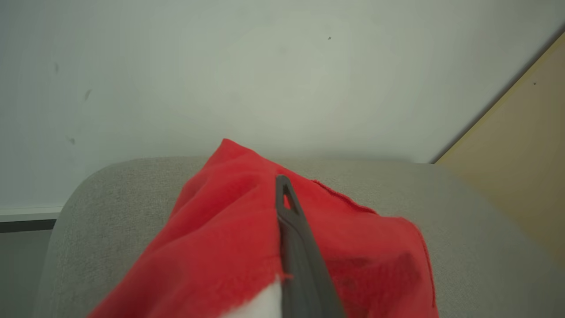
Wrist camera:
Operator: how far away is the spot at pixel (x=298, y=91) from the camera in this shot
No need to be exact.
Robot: approx. 0.40 m
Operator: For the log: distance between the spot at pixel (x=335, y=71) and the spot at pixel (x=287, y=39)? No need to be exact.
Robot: approx. 0.11 m
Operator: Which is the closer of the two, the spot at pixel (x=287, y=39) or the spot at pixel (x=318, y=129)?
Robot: the spot at pixel (x=287, y=39)
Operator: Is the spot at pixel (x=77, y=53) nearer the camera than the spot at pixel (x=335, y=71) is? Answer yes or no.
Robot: yes
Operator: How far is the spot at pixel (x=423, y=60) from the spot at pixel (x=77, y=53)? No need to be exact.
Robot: approx. 0.59 m
